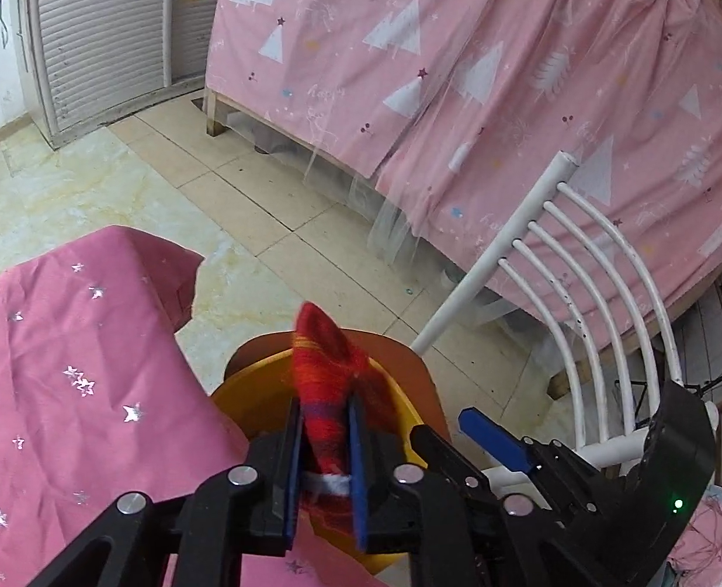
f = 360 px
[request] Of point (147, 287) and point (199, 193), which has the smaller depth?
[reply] Point (147, 287)
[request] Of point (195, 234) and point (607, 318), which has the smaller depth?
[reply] Point (607, 318)
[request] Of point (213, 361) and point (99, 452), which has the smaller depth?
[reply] Point (99, 452)
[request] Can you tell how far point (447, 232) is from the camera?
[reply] 111.9 cm
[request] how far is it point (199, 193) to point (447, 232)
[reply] 96.8 cm
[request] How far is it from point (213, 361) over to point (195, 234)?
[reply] 50.9 cm
